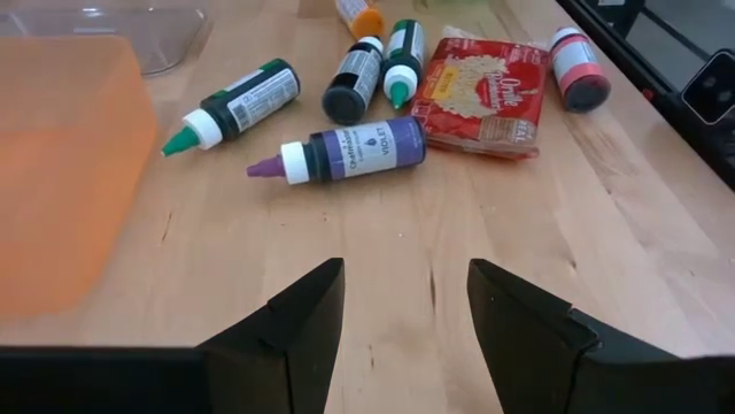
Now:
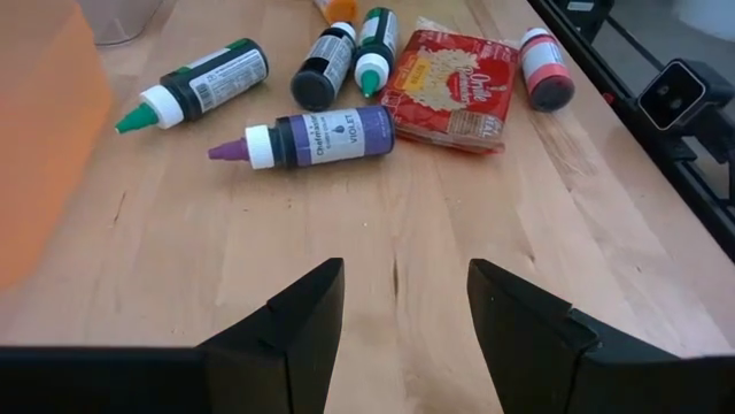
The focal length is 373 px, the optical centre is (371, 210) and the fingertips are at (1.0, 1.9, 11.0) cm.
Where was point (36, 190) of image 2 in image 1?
[94, 213]
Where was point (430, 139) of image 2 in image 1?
[461, 147]
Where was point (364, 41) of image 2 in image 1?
[392, 54]
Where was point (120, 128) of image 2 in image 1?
[165, 151]
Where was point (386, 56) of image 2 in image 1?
[414, 67]
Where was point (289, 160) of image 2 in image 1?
[324, 174]
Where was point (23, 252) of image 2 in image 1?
[85, 271]
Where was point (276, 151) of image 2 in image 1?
[310, 166]
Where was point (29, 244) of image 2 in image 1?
[89, 263]
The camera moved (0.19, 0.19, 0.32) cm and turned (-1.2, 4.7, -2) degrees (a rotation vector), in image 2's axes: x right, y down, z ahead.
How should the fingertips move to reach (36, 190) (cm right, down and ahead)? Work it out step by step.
In image 1: (94, 213)
Lens distortion: small
Corrected for the turn = (94, 213) rotated by (1.2, -4.7, 2) degrees = (43, 194)
Shift in x = 43 - 36 = 7 px, too small to triangulate
Depth by eye ≈ 19.8 cm
Right of the camera ≈ -18.0 cm
Down from the camera ≈ -1.1 cm
Offset = (right, down, depth) - fingertips = (-18.0, -1.1, 19.8) - (1.0, 1.9, 11.0) = (-19.0, -3.0, 8.8) cm
Between the fingers? no
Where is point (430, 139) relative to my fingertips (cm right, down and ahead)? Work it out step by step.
In image 1: (461, 147)
Lens distortion: small
Corrected for the turn = (461, 147) rotated by (1.2, -4.7, 2) degrees = (432, 143)
Shift in y = 143 - 139 = 4 px, too small to triangulate
Depth by eye ≈ 27.8 cm
Right of the camera = (x - centre x) * depth / focal length = (430 - 371) * 27.8 / 373 = 4.4 cm
Down from the camera = (y - centre y) * depth / focal length = (139 - 210) * 27.8 / 373 = -5.3 cm
Offset = (right, down, depth) - fingertips = (4.4, -5.3, 27.8) - (1.0, 1.9, 11.0) = (3.4, -7.2, 16.8) cm
Between the fingers? no
